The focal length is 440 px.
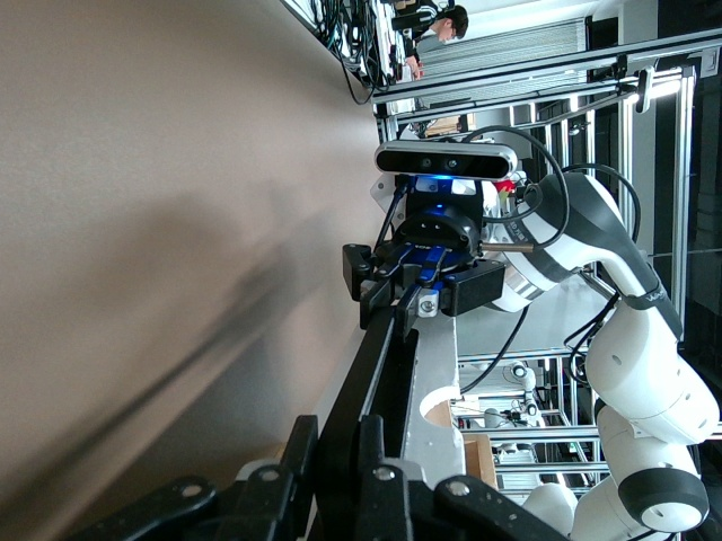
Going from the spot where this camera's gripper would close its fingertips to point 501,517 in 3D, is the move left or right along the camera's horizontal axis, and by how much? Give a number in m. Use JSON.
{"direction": "right", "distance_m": 0.041}

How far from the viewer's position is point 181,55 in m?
0.333

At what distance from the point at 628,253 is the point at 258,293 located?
1.315 feet

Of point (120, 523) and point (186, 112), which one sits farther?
point (186, 112)

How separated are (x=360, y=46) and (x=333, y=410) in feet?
3.658

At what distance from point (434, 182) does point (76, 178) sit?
0.783ft

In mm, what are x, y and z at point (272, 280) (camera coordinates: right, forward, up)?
(-98, 464, -5)

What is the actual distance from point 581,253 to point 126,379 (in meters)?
0.453

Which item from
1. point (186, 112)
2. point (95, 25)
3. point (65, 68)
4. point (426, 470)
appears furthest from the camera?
point (186, 112)

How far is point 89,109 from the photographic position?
0.788 ft

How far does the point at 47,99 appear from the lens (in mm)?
215

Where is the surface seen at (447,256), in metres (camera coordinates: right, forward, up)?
(0.059, 0.315, 0.014)

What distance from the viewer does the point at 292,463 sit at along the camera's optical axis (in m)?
0.127

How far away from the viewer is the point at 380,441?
0.140 metres

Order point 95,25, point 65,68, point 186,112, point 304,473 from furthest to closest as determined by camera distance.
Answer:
point 186,112 > point 95,25 > point 65,68 > point 304,473

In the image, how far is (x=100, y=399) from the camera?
0.228 meters

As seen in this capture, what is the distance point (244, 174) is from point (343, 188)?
423mm

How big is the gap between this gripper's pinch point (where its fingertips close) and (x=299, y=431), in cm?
2.3

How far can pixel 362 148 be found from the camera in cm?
109.4

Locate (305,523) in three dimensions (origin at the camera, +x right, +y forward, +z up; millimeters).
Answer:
(-17, 127, -72)

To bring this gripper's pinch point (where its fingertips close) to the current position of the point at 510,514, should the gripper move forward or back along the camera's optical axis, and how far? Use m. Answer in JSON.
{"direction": "back", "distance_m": 0.065}

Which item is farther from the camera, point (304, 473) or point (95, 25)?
point (95, 25)

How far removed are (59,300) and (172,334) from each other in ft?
0.290

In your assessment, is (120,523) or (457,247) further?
(457,247)

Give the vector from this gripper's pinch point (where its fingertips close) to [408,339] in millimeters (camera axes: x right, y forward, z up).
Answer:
(36, 92, 25)

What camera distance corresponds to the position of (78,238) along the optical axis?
0.224 m

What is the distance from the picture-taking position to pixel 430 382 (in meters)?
0.229
